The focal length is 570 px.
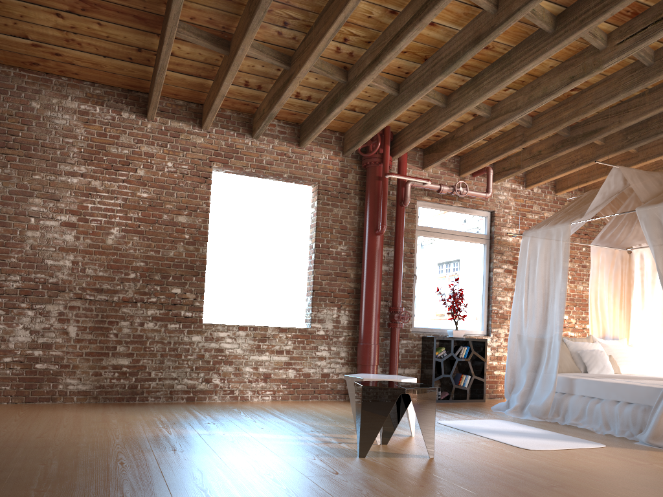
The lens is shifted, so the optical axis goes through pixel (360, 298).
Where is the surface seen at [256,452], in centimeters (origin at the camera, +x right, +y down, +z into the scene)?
(-70, 106, 389)

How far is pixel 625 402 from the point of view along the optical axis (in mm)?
5317

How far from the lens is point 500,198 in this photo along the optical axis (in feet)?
27.1

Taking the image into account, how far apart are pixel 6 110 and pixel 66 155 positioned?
2.18 ft

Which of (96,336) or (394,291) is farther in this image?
(394,291)

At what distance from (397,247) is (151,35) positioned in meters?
3.61

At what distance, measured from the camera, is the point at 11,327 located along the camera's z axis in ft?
18.6

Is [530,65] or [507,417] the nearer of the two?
[530,65]

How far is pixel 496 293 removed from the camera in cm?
817

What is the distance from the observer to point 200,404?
623 centimetres

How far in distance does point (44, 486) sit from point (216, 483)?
846mm

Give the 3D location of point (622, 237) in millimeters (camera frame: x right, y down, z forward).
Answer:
(3277, -759, 7134)

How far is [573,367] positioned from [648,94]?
3022 millimetres

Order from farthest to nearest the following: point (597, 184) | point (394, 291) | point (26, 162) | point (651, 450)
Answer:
point (597, 184), point (394, 291), point (26, 162), point (651, 450)

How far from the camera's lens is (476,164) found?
760 centimetres

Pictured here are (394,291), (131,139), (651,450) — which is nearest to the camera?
(651,450)

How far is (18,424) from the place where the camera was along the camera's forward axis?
454cm

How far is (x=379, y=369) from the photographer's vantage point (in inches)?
289

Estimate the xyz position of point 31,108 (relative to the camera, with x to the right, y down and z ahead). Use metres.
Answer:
(-3.35, -1.93, 5.81)

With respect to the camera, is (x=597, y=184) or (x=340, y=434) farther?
(x=597, y=184)

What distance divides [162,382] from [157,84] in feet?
10.1

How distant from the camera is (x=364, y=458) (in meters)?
3.85

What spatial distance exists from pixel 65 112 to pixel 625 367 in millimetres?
6922
